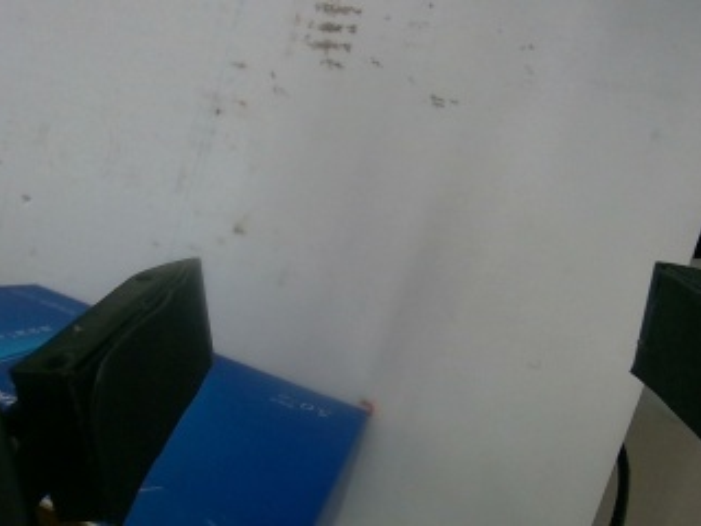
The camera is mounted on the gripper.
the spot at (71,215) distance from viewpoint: 32.4cm
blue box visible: yes
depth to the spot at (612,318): 26.1cm
